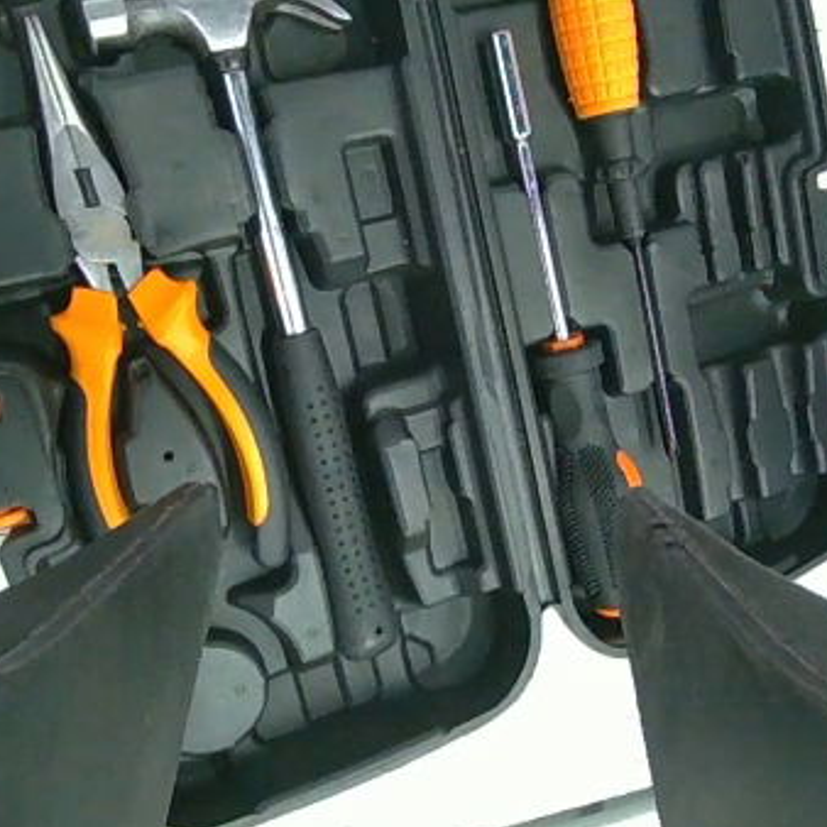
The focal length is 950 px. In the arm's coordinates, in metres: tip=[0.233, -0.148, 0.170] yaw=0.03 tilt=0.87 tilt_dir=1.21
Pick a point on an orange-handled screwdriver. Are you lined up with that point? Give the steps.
Orange-handled screwdriver: pixel (593, 15)
Where the gripper would land if lowered vertically: (225, 410)
Offset right in the picture ≈ 0.116 m
Offset up in the picture ≈ 0.122 m
Picture right, in the arm's axes = (cos(yaw), sin(yaw)) = (cos(0.03), sin(0.03)) = (1.000, 0.030)
Picture up, in the arm's axes = (-sin(yaw), cos(yaw)) = (-0.030, 1.000)
Move = offset right × picture right + offset up × picture up = 0.116 × (1.000, 0.030) + 0.122 × (-0.030, 1.000) = (0.112, 0.125) m
New position = tip + move = (0.233, -0.148) + (0.112, 0.125) = (0.345, -0.023) m
Length of the move = √(0.112² + 0.125²) = 0.168 m
Lined up (within 0.02 m)? 0.168 ≥ 0.02, so no
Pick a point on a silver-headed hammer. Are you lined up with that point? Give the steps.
Silver-headed hammer: pixel (270, 226)
Where the gripper would land if lowered vertically: (225, 410)
Offset right in the picture ≈ 0.014 m
Offset up in the picture ≈ 0.052 m
Picture right, in the arm's axes = (cos(yaw), sin(yaw)) = (cos(0.03), sin(0.03)) = (1.000, 0.030)
Picture up, in the arm's axes = (-sin(yaw), cos(yaw)) = (-0.030, 1.000)
Move = offset right × picture right + offset up × picture up = 0.014 × (1.000, 0.030) + 0.052 × (-0.030, 1.000) = (0.012, 0.052) m
New position = tip + move = (0.233, -0.148) + (0.012, 0.052) = (0.245, -0.096) m
Length of the move = √(0.012² + 0.052²) = 0.053 m
Lined up (within 0.02 m)? 0.053 ≥ 0.02, so no
